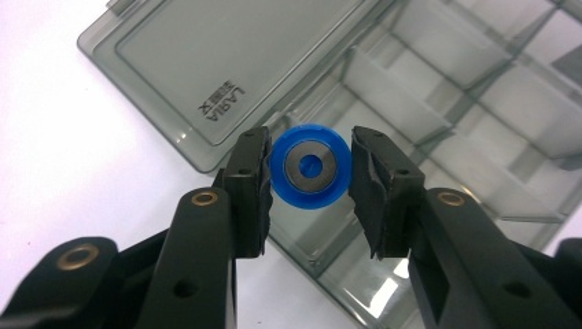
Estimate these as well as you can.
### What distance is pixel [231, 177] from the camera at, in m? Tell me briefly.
About 0.076 metres.

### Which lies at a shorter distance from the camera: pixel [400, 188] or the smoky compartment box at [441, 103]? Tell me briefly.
Going with pixel [400, 188].

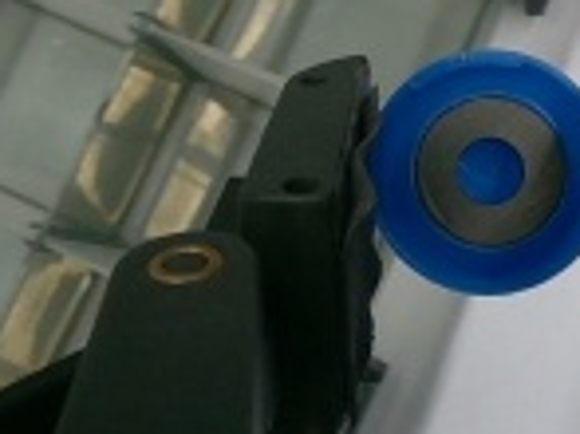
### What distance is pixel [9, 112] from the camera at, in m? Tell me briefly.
About 0.234 metres.

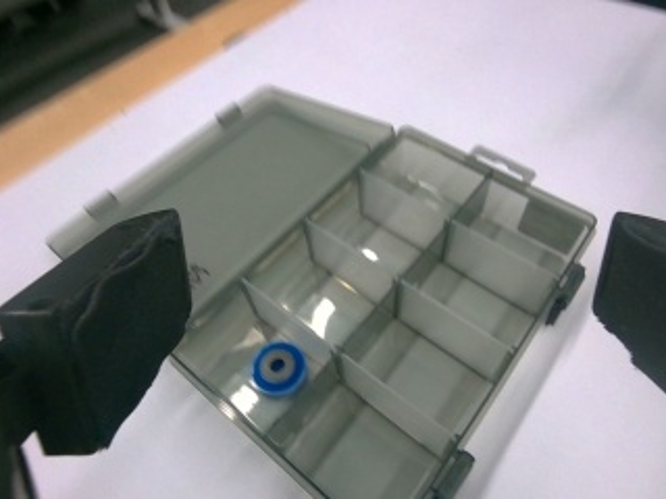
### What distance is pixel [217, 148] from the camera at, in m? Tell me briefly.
About 0.349 metres.

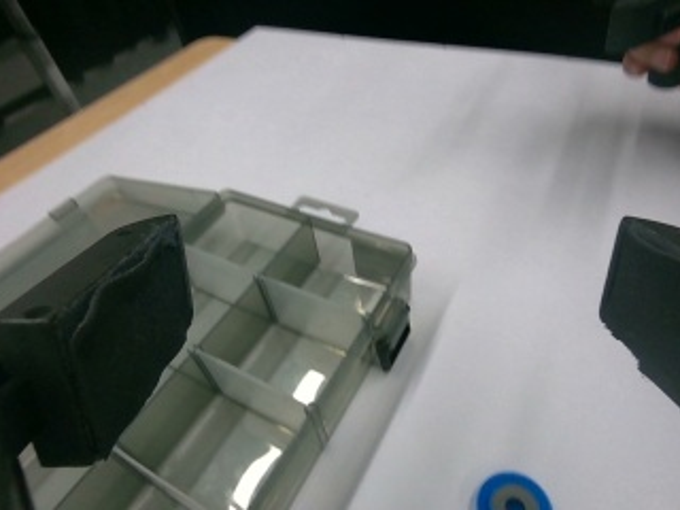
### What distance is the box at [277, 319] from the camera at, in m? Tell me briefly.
About 0.261 metres.

